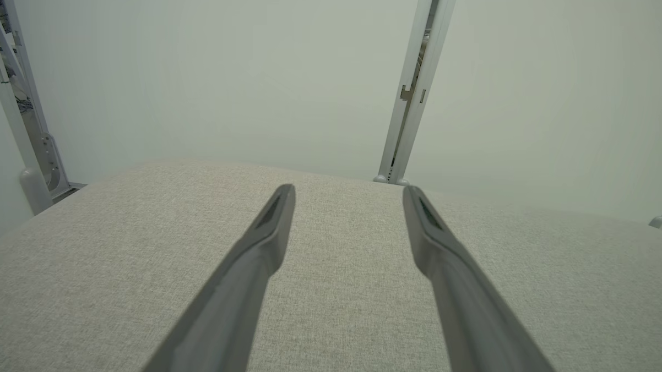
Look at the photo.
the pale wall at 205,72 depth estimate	67.6 cm
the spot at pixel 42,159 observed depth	76.7 cm
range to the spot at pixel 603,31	59.0 cm
